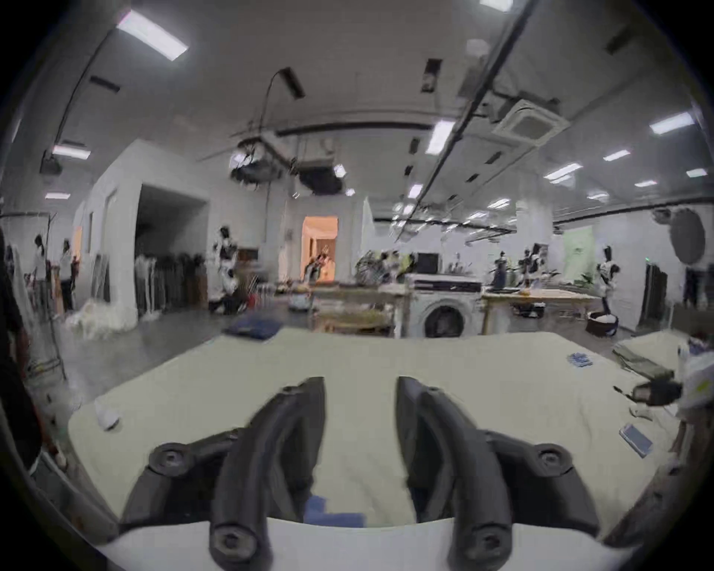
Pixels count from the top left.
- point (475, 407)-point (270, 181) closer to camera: point (475, 407)
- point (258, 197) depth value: 578 cm
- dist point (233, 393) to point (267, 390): 11 cm
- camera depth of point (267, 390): 56 cm
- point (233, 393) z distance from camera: 51 cm
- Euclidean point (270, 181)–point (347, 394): 675 cm
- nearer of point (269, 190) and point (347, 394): point (347, 394)
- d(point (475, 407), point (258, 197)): 703 cm
